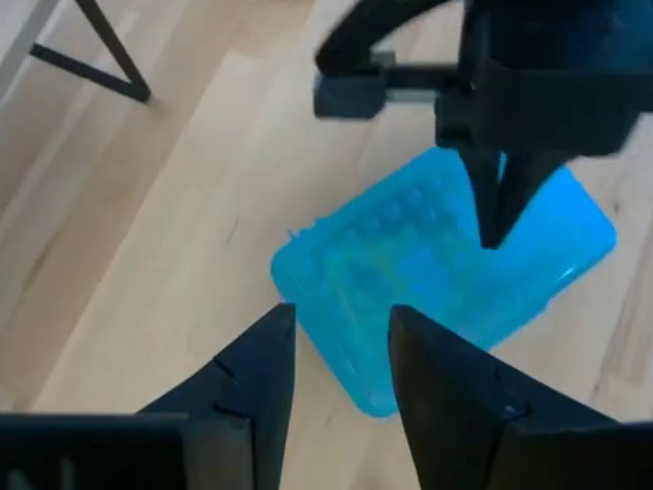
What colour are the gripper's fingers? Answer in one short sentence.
They are black.
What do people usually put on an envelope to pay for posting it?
A postage stamp
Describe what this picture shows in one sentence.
Black gripper fingers are seen above a bright blue, roughly rectangular object with rounded corners, resting on a pale wooden surface.
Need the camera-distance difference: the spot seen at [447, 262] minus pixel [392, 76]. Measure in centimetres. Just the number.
9.9
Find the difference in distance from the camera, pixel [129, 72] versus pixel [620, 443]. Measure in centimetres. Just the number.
29.0
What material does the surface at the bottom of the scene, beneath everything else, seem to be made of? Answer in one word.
Wood
